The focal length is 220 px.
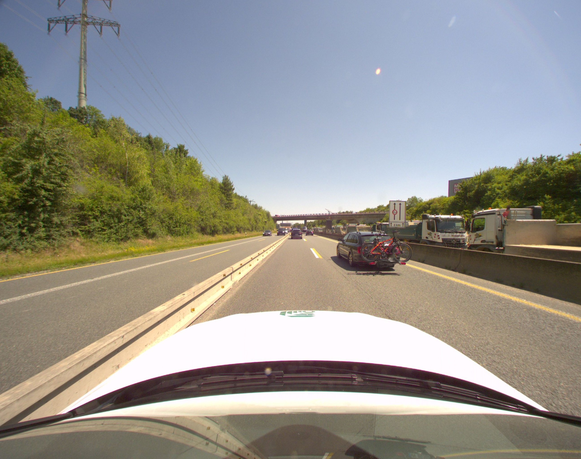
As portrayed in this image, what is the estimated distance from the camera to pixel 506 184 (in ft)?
123

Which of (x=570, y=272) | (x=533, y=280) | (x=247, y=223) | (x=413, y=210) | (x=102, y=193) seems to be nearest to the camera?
(x=570, y=272)

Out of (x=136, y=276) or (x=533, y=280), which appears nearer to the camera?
(x=533, y=280)

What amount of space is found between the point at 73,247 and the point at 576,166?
4961 centimetres

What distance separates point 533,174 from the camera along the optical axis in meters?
30.3

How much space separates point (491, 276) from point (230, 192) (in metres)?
58.7

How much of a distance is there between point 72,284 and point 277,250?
11327 mm

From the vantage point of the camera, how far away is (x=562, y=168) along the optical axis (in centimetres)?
2665

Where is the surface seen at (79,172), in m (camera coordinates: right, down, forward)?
(-11.40, -2.90, 11.52)

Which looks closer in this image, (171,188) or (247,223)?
(171,188)

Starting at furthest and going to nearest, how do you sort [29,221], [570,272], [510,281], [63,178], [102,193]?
[102,193]
[63,178]
[29,221]
[510,281]
[570,272]

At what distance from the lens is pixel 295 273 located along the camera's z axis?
7.50 m

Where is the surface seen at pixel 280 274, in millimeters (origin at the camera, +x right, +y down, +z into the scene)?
(-493, 1538, 7382)

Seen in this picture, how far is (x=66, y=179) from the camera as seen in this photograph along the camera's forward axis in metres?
11.6

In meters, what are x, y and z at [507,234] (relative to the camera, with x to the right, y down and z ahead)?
(10.21, 0.31, 10.43)

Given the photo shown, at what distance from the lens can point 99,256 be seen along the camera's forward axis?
11.7 meters

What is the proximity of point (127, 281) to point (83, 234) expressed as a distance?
35.1 feet

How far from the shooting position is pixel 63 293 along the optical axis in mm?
5273

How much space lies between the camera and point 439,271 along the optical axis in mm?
7823

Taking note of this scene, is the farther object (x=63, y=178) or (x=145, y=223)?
(x=145, y=223)

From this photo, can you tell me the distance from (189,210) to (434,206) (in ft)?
200

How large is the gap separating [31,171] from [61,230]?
3334 millimetres

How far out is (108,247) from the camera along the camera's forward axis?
14020mm
